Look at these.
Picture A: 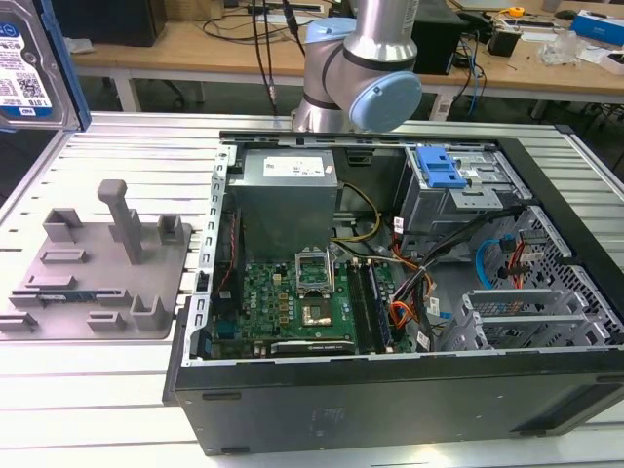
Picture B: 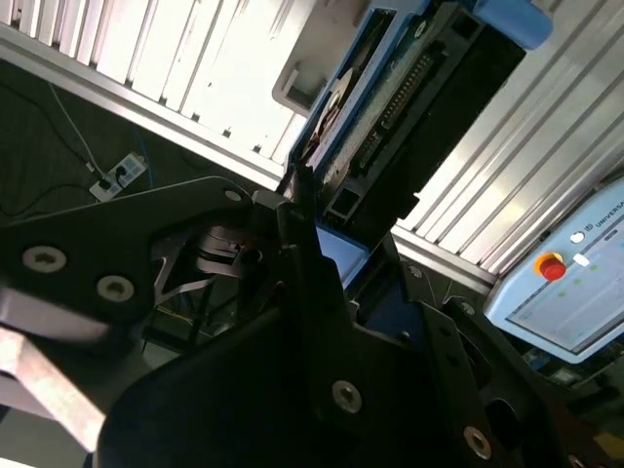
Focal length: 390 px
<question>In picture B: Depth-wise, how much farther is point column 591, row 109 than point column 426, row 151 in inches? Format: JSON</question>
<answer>{"answer_in": 13.3}</answer>
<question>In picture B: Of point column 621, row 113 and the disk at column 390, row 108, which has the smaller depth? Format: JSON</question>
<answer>{"answer": "disk at column 390, row 108"}</answer>
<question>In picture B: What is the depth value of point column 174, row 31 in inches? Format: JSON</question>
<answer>{"answer_in": 15.9}</answer>
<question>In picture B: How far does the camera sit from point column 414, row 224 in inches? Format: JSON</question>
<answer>{"answer_in": 20.9}</answer>
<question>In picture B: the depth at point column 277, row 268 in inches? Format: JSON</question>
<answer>{"answer_in": 3.7}</answer>
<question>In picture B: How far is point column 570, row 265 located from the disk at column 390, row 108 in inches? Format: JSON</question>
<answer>{"answer_in": 21.4}</answer>
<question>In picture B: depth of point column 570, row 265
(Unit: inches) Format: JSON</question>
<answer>{"answer_in": 20.7}</answer>
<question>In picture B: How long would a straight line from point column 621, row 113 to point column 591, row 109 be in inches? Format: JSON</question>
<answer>{"answer_in": 1.5}</answer>
